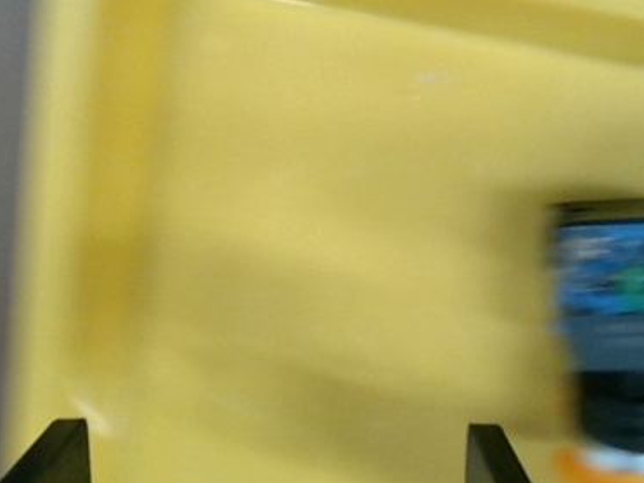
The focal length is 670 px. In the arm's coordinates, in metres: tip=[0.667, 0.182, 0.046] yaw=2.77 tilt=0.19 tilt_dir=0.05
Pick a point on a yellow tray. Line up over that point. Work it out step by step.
Yellow tray: pixel (314, 111)
Going straight down, the gripper lands at: (319, 354)
Gap right in the picture ≈ 0.000 m
Gap up in the picture ≈ 0.077 m
Picture right, in the arm's axes = (cos(yaw), sin(yaw)) = (cos(2.77), sin(2.77)) = (-0.932, 0.363)
Picture up, in the arm's axes = (-sin(yaw), cos(yaw)) = (-0.363, -0.932)
Move = gap right * picture right + gap up * picture up = 0.000 * (-0.932, 0.363) + 0.077 * (-0.363, -0.932) = (-0.028, -0.072) m
Target = tip + move = (0.667, 0.182) + (-0.028, -0.072) = (0.639, 0.110) m
Length of the move = sqrt((-0.028)^2 + (-0.072)^2) = 0.077 m
Lined up before moving (within 0.02 m)? 0.077 >= 0.02, so no
